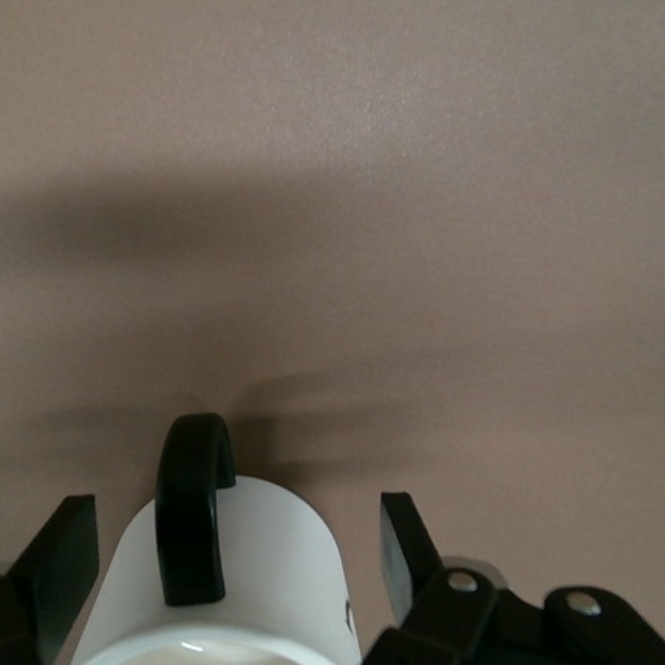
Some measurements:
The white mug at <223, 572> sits 0.019 m from the gripper's fingertips.
